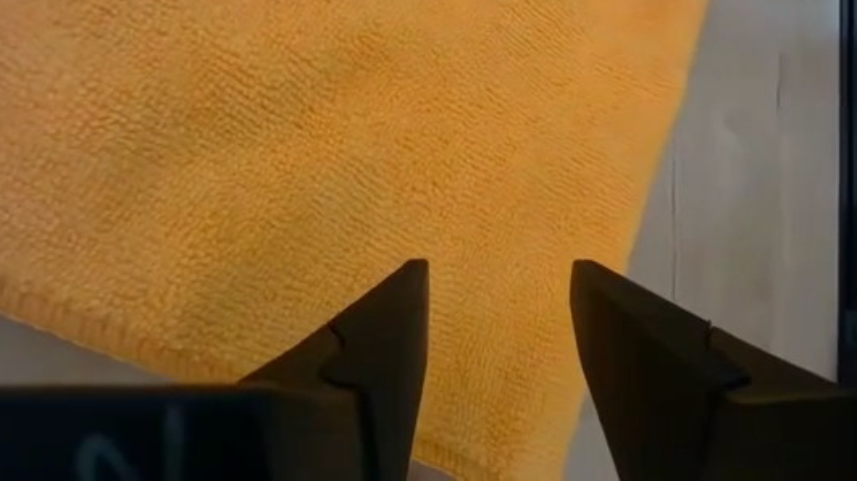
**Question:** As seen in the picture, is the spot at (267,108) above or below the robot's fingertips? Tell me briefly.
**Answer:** The spot at (267,108) appears above the robot's fingertips in the picture.

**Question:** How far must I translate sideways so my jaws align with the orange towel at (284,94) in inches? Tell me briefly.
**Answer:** From here, 2.0 inches to the left.

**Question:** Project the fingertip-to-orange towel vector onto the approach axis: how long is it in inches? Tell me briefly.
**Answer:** 1.1 inches more.

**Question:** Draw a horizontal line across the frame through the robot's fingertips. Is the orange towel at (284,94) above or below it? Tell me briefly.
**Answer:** In the frame, the orange towel at (284,94) is above the robot's fingertips.

